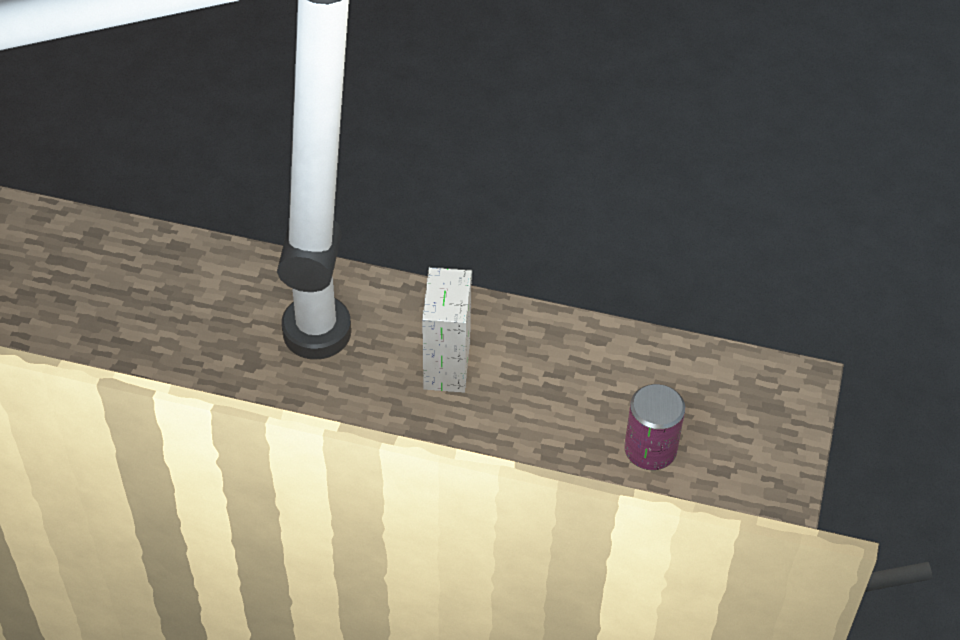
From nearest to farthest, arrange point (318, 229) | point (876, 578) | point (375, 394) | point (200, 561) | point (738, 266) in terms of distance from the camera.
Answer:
1. point (200, 561)
2. point (876, 578)
3. point (318, 229)
4. point (375, 394)
5. point (738, 266)

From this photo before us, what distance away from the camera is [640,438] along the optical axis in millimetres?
2385

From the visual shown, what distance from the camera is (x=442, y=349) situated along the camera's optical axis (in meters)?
2.437

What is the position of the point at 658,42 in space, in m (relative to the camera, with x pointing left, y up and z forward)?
(-0.391, 0.608, 3.857)

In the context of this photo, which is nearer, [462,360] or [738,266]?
[462,360]

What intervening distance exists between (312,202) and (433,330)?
0.251 m

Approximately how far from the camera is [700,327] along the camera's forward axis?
3.374 m

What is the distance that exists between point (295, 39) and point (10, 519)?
6.498ft

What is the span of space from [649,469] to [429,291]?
391 mm

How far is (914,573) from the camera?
2.185 metres

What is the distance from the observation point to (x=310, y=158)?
2.235 m

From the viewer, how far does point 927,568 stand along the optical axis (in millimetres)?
2184

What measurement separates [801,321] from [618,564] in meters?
1.685

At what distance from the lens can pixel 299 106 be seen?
2173mm

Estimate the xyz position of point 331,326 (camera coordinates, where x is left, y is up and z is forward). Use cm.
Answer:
(21.4, -0.9, 253.3)

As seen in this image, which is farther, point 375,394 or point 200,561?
point 375,394

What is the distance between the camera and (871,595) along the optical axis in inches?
119.02
